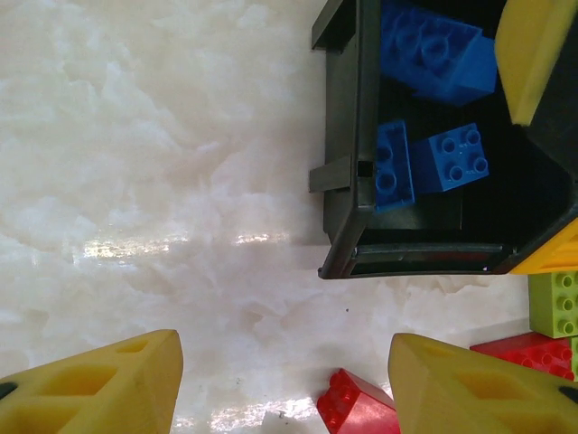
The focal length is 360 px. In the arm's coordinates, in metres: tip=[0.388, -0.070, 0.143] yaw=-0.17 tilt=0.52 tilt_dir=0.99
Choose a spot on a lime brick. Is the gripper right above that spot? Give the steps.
Lime brick: at (556, 304)
Spot straight below the gripper: (238, 279)
Error right in the picture ≈ 0.216 m
Error up in the picture ≈ -0.020 m
Picture right, in the arm's axes = (cos(yaw), sin(yaw)) = (cos(-0.17), sin(-0.17)) = (0.986, -0.169)
Picture up, in the arm's axes = (-sin(yaw), cos(yaw)) = (0.169, 0.986)
Move = error right · picture right + error up · picture up = 0.216 · (0.986, -0.169) + (-0.020) · (0.169, 0.986) = (0.210, -0.056) m
Goal = tip + move = (0.388, -0.070) + (0.210, -0.056) = (0.598, -0.126) m
Length of the move = √(0.210² + (-0.056)²) = 0.217 m
Lined up (within 0.02 m)? 0.217 ≥ 0.02, so no
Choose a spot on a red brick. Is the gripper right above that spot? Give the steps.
Red brick: at (528, 353)
Spot straight below the gripper: (238, 279)
Error right in the picture ≈ 0.195 m
Error up in the picture ≈ -0.053 m
Picture right, in the arm's axes = (cos(yaw), sin(yaw)) = (cos(-0.17), sin(-0.17)) = (0.986, -0.169)
Picture up, in the arm's axes = (-sin(yaw), cos(yaw)) = (0.169, 0.986)
Move = error right · picture right + error up · picture up = 0.195 · (0.986, -0.169) + (-0.053) · (0.169, 0.986) = (0.183, -0.085) m
Goal = tip + move = (0.388, -0.070) + (0.183, -0.085) = (0.571, -0.155) m
Length of the move = √(0.183² + (-0.085)²) = 0.202 m
Lined up (within 0.02 m)? 0.202 ≥ 0.02, so no
